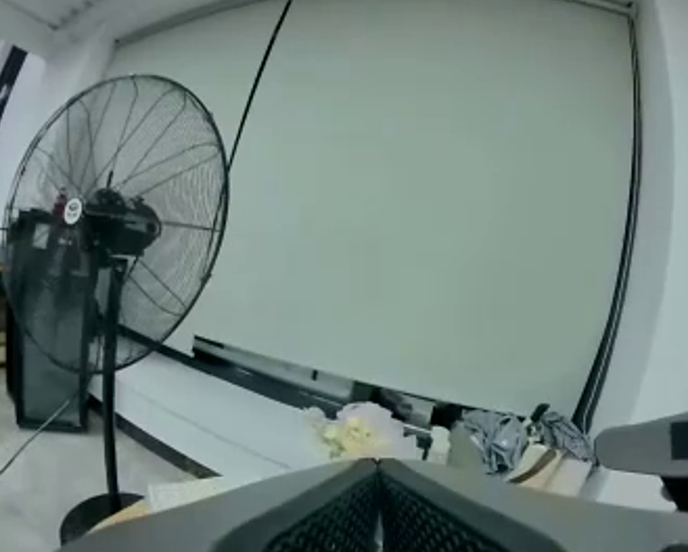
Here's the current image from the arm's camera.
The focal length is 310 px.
### Am I right that the point at (597, 300) is closer to the camera than the point at (492, 40), or not?
a. No b. Yes
b

### How much distance lies between the point at (233, 70) and the point at (597, 300), point to point?
a. 603.2 centimeters b. 349.6 centimeters c. 1040.8 centimeters d. 202.6 centimeters
d

### Give me the depth of the point at (540, 440).
a. 80.2 centimeters b. 38.1 centimeters
a

### is the camera less than 200 centimeters away from the point at (528, 36)
a. Yes b. No
a

### Which one is less deep in the scene, the point at (233, 70) or the point at (603, 235)?
a. the point at (233, 70) b. the point at (603, 235)
b

### Estimate the real-world distance between the point at (528, 36) and the point at (492, 40).
a. 151.0 centimeters b. 33.9 centimeters c. 16.1 centimeters d. 71.6 centimeters
c

